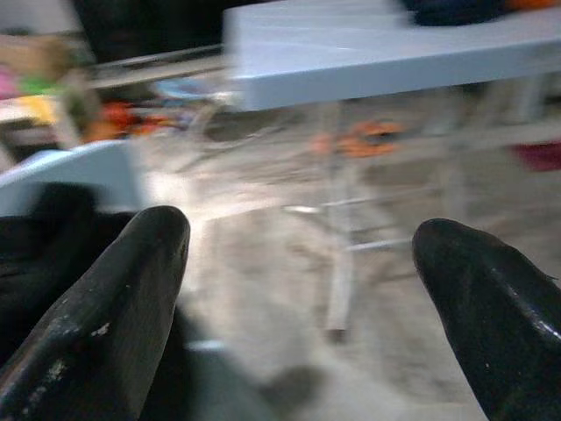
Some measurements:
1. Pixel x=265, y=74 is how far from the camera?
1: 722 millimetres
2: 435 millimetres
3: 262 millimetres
2: 435 millimetres
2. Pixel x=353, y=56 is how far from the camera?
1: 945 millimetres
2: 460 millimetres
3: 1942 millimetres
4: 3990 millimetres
2: 460 millimetres
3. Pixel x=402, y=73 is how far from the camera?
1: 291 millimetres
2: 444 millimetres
2: 444 millimetres
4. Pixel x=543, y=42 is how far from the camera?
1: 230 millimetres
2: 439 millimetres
2: 439 millimetres
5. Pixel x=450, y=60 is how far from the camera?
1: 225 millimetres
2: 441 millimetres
2: 441 millimetres
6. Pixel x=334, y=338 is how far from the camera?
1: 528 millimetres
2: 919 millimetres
2: 919 millimetres
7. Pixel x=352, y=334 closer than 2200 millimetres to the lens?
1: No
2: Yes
2: Yes
